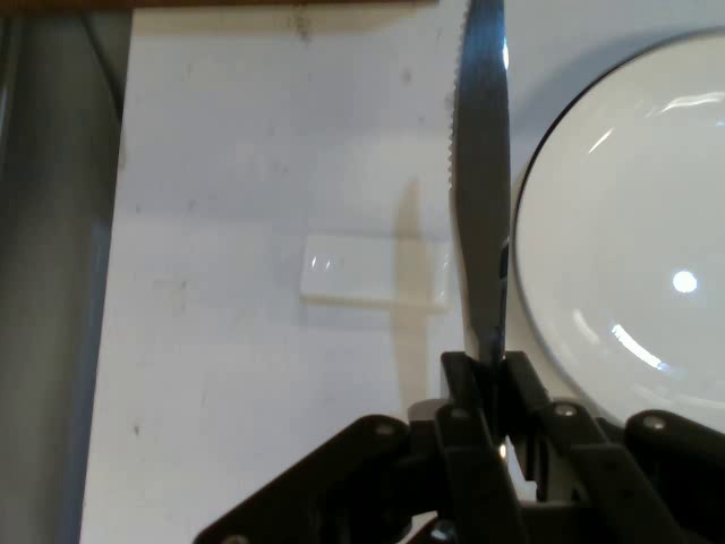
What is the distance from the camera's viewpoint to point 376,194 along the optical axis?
1.134 feet

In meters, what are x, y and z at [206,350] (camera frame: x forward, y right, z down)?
(0.350, -0.080, 0.041)

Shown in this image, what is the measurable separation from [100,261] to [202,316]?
7.2cm

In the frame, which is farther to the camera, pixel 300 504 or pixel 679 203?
pixel 679 203

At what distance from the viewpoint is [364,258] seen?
326 mm

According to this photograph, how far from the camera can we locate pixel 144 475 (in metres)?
0.346

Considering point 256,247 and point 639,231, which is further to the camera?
point 256,247

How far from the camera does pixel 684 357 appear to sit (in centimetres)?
30.1

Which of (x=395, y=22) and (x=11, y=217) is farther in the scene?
(x=11, y=217)

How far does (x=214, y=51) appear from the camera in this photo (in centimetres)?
38.0

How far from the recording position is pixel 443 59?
0.351 metres

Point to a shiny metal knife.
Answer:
[482,170]

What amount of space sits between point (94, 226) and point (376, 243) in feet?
0.544

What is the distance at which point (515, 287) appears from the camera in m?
0.322

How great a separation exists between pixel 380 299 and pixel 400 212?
48mm

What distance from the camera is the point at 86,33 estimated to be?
40.2cm

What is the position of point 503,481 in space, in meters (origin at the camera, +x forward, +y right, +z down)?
(0.106, 0.022, 0.032)

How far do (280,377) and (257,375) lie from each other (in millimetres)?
12
